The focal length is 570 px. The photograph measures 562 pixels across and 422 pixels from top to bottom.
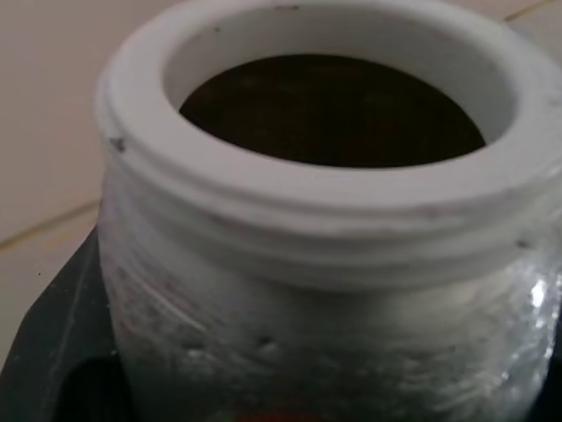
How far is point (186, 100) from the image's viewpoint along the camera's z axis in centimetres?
6.6

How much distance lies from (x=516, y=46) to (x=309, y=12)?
0.023 metres

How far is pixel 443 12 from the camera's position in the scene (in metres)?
0.064

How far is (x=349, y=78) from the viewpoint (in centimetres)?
6.8

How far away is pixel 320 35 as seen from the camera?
63 millimetres

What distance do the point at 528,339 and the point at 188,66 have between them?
47mm

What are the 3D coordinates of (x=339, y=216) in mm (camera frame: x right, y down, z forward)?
(5, 0, 55)

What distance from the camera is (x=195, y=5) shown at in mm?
64

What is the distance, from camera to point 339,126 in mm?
73

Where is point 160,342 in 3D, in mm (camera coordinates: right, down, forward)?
(-12, 13, 58)

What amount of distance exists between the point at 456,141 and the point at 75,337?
0.049 m

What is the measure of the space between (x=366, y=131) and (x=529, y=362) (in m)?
0.032

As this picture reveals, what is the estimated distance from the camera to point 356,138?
0.244ft

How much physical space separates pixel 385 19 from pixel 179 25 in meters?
0.023

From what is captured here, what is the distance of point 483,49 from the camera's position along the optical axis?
0.062m

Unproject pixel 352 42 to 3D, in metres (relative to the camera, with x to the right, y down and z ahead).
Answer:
(0.008, -0.019, 0.064)

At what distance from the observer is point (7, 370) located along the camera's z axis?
0.193 ft
